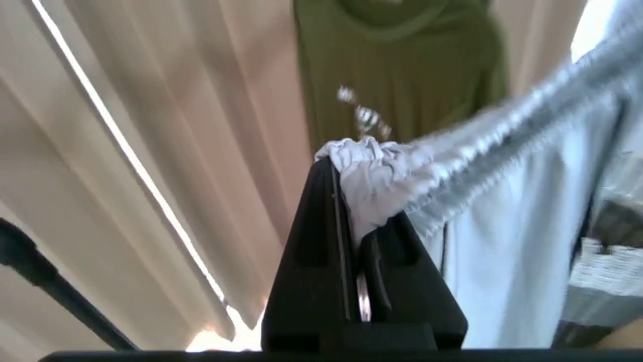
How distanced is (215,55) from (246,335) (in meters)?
0.888

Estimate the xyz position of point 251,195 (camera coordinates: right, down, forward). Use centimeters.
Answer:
(-16.2, 3.8, 81.7)

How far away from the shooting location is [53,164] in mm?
583

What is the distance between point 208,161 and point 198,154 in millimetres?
28

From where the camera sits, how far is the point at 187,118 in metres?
0.647

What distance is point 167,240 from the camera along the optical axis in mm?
770

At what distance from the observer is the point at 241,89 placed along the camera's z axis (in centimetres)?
66.5

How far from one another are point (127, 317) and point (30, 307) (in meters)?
0.199

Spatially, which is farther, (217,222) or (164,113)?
(217,222)

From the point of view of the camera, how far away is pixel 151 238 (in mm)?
760

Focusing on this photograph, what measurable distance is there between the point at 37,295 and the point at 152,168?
1.320 feet

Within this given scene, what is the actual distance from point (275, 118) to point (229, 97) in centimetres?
11.6

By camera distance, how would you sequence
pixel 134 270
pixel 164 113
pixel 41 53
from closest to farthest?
pixel 41 53, pixel 164 113, pixel 134 270

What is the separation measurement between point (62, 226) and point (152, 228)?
163mm

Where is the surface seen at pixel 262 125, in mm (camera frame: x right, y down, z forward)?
(-120, -124, 730)

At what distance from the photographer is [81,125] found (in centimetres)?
56.5

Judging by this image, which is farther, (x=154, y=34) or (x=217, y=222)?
(x=217, y=222)

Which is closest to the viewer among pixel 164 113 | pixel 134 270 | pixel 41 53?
pixel 41 53

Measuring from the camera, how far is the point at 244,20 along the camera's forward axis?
1.961ft

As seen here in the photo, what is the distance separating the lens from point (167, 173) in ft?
2.236

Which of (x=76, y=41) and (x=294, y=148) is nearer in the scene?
(x=76, y=41)

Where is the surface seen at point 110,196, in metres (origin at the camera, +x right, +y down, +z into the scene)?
(-0.423, 0.033, 0.664)

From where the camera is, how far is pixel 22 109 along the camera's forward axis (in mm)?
522
